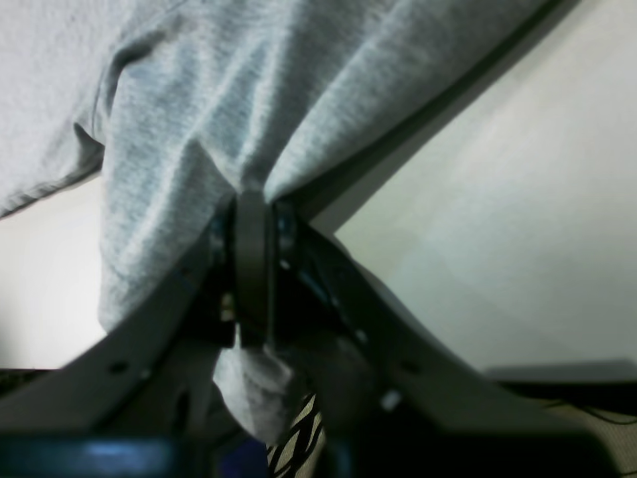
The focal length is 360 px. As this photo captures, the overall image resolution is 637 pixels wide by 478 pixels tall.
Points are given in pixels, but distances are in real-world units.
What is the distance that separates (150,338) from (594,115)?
0.106 meters

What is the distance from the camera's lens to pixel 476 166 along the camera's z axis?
9.9cm

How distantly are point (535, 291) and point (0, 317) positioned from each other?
0.275 metres

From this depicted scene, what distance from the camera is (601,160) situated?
0.087 m

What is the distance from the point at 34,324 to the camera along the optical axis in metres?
0.189

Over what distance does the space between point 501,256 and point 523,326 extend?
0.018 meters

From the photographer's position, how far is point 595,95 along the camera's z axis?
8.8cm

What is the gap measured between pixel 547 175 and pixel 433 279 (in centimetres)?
3.7

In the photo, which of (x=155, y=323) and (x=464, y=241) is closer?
(x=155, y=323)

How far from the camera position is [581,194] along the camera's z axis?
0.293ft

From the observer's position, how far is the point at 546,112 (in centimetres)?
9.3

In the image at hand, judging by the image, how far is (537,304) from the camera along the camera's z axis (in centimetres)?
9.3

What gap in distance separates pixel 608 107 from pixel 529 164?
19mm

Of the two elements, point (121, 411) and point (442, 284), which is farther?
point (442, 284)

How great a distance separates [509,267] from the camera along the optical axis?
0.314 feet

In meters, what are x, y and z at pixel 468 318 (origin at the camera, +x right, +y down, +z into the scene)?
(0.039, 0.021, 0.098)

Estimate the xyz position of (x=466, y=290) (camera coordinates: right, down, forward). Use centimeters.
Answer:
(3.8, 1.3, 9.9)

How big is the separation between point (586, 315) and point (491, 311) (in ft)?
0.063

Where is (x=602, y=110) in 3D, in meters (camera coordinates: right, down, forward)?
(0.064, -0.029, 0.088)

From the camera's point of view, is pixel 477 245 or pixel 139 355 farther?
pixel 477 245

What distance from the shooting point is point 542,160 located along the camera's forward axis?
93 millimetres
